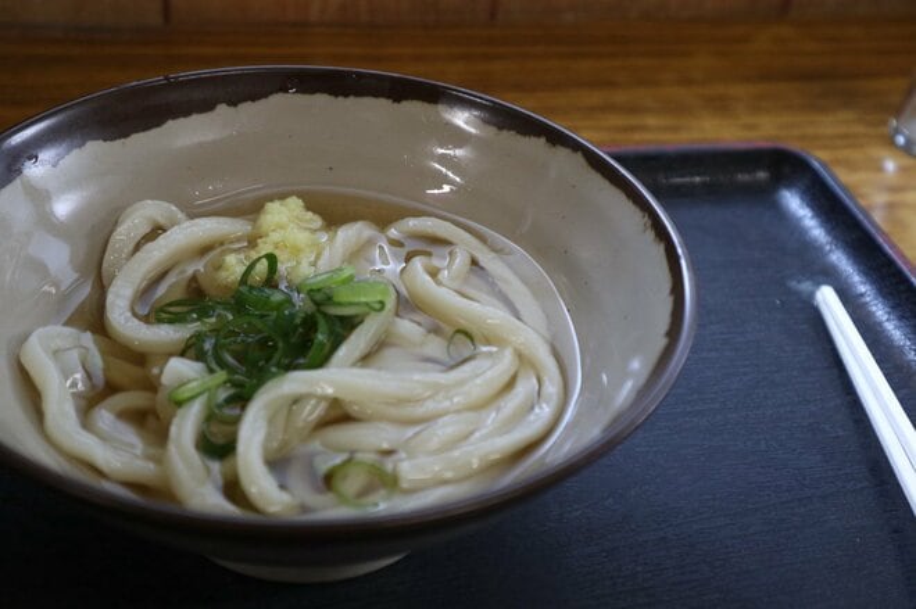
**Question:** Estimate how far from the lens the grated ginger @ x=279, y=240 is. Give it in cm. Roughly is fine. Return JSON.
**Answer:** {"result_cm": 40}

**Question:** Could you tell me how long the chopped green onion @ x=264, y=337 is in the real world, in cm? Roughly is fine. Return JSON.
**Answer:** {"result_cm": 6}

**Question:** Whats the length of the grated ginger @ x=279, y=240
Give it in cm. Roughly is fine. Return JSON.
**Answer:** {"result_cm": 3}

